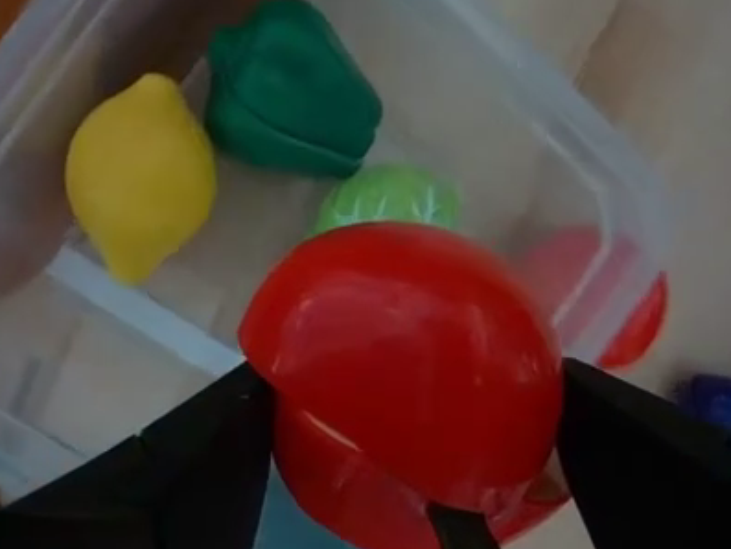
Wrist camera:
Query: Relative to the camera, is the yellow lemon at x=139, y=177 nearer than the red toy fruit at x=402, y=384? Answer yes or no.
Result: No.
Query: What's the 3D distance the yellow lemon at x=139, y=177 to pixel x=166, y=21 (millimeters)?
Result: 49
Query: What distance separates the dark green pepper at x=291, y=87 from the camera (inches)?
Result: 6.7
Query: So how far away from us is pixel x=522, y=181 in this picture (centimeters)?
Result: 23.5
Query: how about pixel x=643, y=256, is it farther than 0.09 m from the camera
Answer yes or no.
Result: Yes.
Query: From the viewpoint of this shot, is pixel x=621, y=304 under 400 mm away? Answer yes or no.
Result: Yes.
